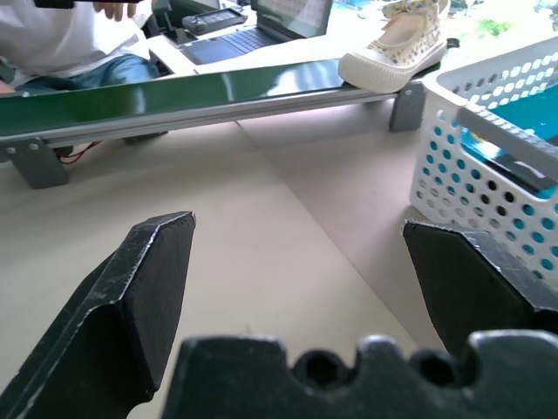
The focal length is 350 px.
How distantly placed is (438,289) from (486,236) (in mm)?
17

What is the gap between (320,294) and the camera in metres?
0.283

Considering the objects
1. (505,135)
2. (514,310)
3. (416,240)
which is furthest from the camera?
(505,135)

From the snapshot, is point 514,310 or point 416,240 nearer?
point 514,310

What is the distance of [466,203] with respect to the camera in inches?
10.98

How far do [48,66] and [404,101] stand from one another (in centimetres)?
91.2

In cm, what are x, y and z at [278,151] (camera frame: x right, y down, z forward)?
(0.6, -7.3, 43.0)

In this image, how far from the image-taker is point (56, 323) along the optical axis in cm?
5.7

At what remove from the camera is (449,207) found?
296 mm

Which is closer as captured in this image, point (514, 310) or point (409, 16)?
point (514, 310)

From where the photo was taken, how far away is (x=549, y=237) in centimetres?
21.4

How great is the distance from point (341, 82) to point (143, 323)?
1.323 feet

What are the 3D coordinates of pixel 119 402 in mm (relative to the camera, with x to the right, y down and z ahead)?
(-28, 36, 63)

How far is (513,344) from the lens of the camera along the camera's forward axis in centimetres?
5.1

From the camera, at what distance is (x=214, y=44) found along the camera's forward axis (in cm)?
77.6

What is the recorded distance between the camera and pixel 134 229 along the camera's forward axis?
7.8cm

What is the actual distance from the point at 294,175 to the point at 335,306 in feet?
0.567
